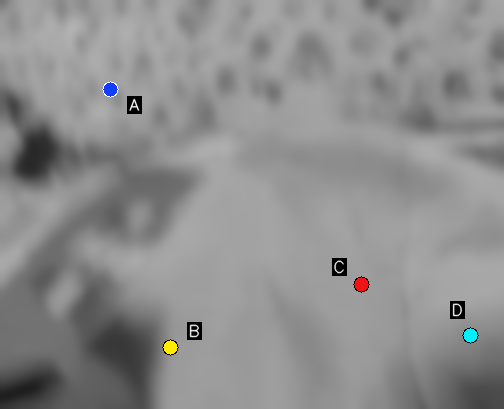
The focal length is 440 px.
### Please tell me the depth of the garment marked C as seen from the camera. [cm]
15.9 centimetres

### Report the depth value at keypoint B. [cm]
17.6 centimetres

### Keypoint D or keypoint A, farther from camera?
Keypoint A

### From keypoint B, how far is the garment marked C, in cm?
8.4 centimetres

